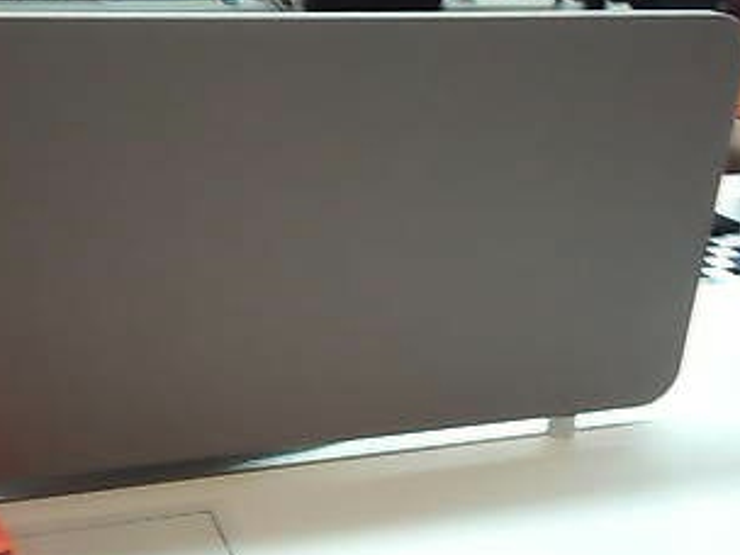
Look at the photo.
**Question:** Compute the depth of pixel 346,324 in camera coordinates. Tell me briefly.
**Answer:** Close to 32.0 inches.

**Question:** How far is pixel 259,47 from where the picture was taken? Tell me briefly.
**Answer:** Around 27.9 inches.

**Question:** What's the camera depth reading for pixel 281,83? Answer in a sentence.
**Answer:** It's about 28.4 inches away.

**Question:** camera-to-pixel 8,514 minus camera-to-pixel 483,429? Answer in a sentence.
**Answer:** My estimate is -7.4 inches.

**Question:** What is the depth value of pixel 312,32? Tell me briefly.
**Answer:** Close to 28.3 inches.

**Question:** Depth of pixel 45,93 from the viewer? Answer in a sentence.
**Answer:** I'd estimate 26.2 inches.

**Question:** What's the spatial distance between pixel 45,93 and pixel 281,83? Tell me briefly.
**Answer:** Approximately 6.0 inches.

